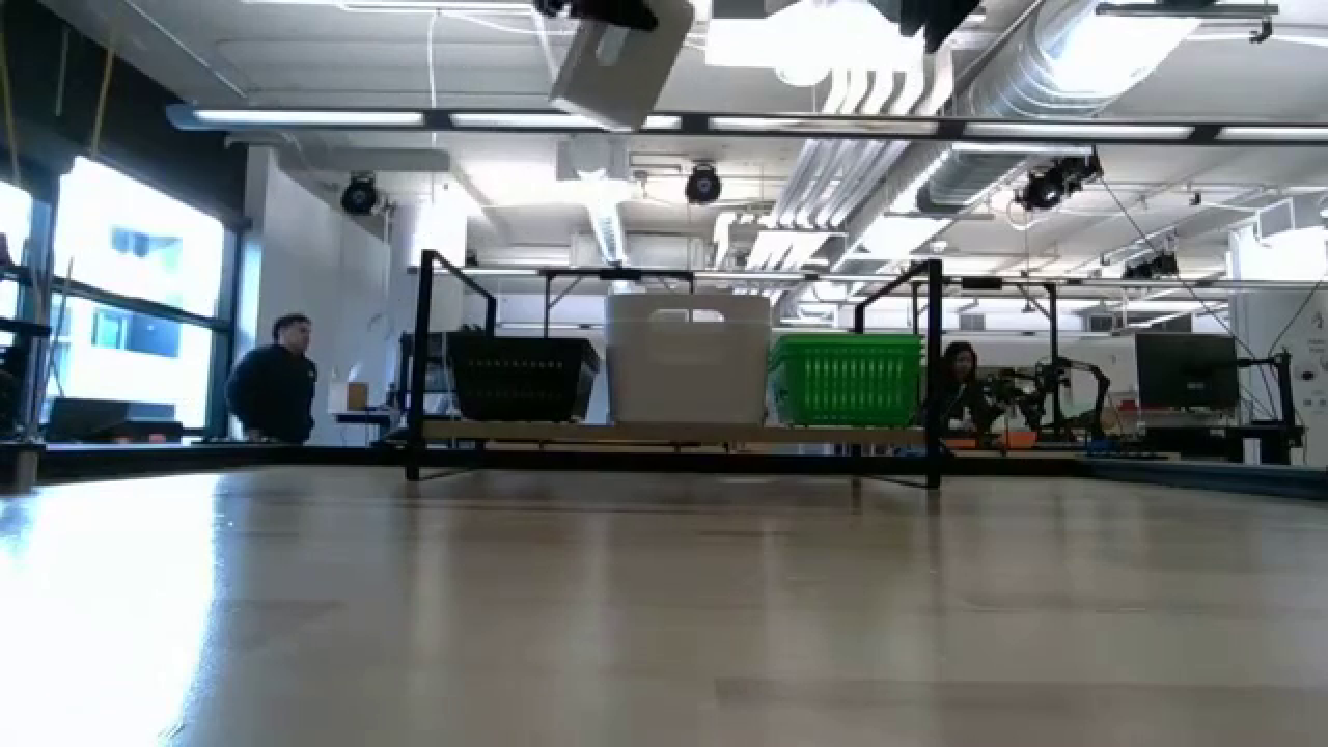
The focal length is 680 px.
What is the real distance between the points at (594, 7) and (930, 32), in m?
0.28
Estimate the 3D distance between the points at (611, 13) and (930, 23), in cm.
27.4
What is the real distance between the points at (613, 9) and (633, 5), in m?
0.02
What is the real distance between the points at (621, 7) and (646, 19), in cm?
2.7
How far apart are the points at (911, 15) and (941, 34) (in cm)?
2.8
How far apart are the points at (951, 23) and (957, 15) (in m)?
0.006
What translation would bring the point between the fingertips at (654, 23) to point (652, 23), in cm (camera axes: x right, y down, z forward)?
-0.2, 0.3, -0.5
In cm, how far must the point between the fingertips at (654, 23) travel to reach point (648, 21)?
1.0
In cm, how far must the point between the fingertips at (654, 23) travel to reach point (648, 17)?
1.1
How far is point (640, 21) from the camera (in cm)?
60.7
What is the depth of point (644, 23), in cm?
61.0
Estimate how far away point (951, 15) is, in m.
0.44
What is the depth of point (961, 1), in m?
0.44
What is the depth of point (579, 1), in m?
0.52
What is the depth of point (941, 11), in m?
0.45
